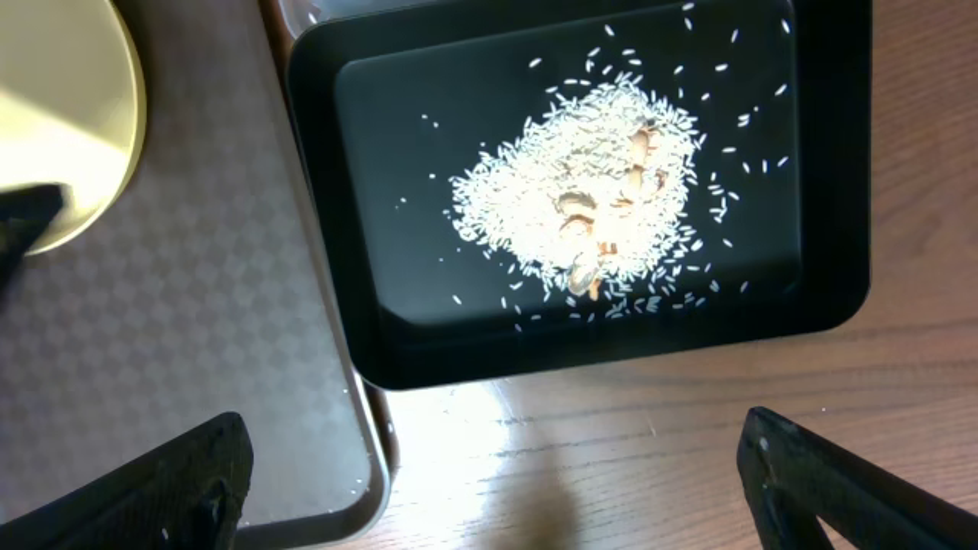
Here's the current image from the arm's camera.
- which way to nudge the arm for the black tray seen at x=388, y=67, left or right
Use a full sentence.
- With respect to the fingers, the black tray seen at x=388, y=67 is located on the left.
- which way to nudge the arm for the pale yellow plate seen at x=72, y=89, left or right
Use a full sentence.
- With respect to the fingers, the pale yellow plate seen at x=72, y=89 is located on the left.
- If we only count the gripper's forward direction, how far is the black tray seen at x=388, y=67 from the fingertips? [mm] Use a full sentence.
- Along where the gripper points, the separation between its tips and the black tray seen at x=388, y=67 is 219 millimeters.
- need the TCP aimed at the pale yellow plate seen at x=72, y=89, camera frame up or down? Use a full sentence.
- Judging by the wrist camera, the tool tip reaches alignment with the pale yellow plate seen at x=72, y=89 by moving up.
- Point the gripper at the black tray seen at x=388, y=67: going by the camera picture, up or down? Use a full sentence.
- Aiming the end effector at the black tray seen at x=388, y=67 requires, in the camera image, a move up.
- How far should I advance the hand so its fingertips are level with the pale yellow plate seen at x=72, y=89? [mm] Use a full sentence.
- The fingertips would come level with the pale yellow plate seen at x=72, y=89 after a forward move of 218 millimeters.
